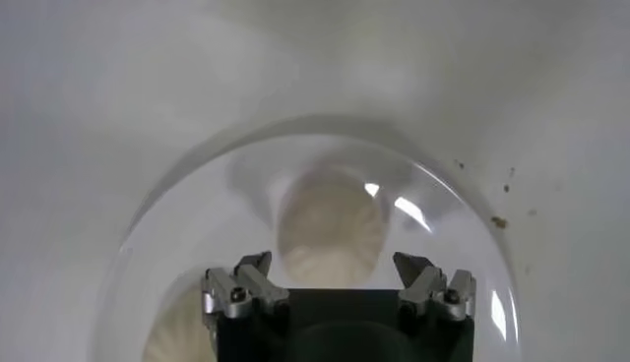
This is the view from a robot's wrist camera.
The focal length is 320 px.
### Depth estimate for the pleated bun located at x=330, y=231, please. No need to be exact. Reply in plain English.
Looking through the camera, the pleated bun located at x=330, y=231 is about 26 cm away.

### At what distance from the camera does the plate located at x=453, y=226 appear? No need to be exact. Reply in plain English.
Looking through the camera, the plate located at x=453, y=226 is about 26 cm away.

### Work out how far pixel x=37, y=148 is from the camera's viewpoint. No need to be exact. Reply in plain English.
The depth of pixel x=37, y=148 is 25 cm.

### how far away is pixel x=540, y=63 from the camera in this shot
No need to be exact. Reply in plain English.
The distance between the lens and pixel x=540, y=63 is 28 cm.

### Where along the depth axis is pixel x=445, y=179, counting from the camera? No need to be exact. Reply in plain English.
The camera sees pixel x=445, y=179 at a depth of 27 cm.

